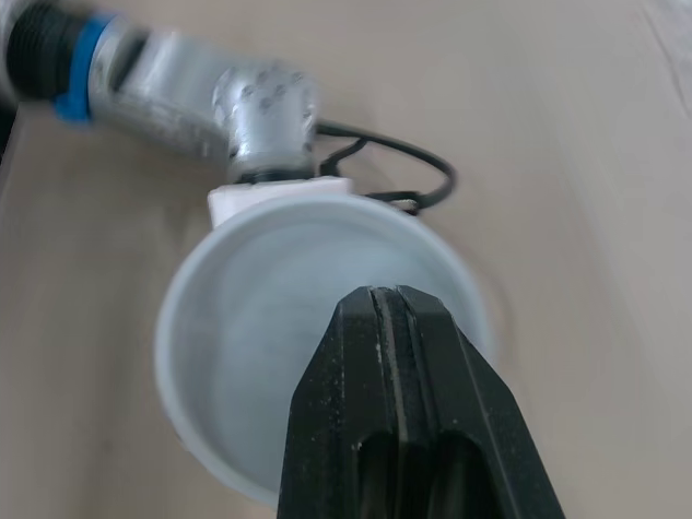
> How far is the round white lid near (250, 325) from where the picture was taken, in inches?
4.2 in.
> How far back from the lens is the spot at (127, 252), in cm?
24.5 cm.
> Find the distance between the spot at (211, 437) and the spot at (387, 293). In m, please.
0.046 m.
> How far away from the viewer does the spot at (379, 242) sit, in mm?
109 mm.
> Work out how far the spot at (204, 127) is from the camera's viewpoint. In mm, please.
215 mm.
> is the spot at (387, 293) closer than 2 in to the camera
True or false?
False.
